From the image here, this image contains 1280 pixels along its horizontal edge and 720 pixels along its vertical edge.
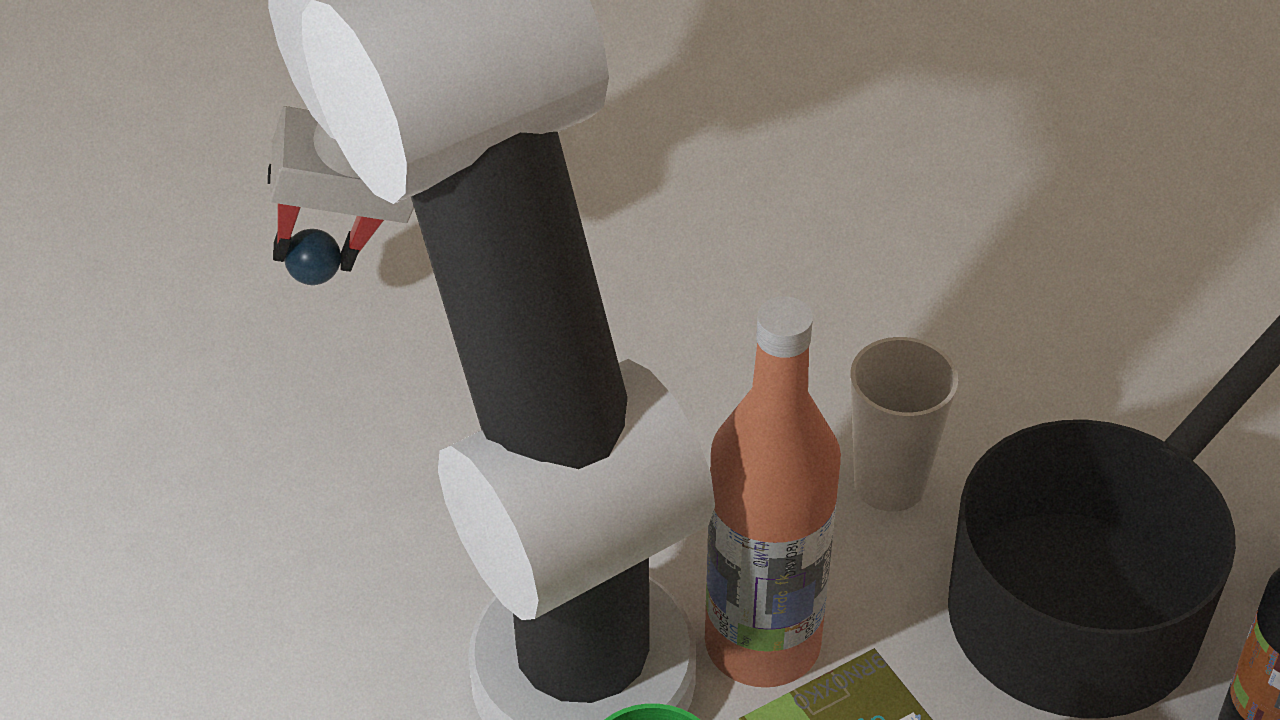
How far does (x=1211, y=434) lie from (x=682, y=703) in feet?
1.265

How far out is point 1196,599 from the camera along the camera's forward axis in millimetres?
1339

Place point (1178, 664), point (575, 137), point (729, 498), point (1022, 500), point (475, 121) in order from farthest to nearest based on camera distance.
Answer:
point (575, 137), point (1022, 500), point (1178, 664), point (729, 498), point (475, 121)

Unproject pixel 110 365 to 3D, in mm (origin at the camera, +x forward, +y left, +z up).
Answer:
(1499, 388, -4)

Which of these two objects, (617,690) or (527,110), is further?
(617,690)

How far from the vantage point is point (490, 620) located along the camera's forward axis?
1.299 m

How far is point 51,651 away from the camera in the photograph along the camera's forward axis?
1.327 meters

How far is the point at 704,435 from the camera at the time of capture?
145.0 cm

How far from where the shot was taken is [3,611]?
134.8cm

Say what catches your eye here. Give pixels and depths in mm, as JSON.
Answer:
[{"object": "pot", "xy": [1097, 555], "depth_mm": 1371}, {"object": "cup", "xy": [894, 436], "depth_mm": 1333}]

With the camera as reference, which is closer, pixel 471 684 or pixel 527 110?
pixel 527 110

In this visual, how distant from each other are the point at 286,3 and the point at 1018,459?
0.551m

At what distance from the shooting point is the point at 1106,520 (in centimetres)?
139.1

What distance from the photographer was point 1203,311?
5.025 ft

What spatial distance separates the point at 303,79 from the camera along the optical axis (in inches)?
48.92

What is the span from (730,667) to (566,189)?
377 mm

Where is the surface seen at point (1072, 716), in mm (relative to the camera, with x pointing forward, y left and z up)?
(1289, -273, -225)

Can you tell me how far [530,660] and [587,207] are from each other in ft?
1.562
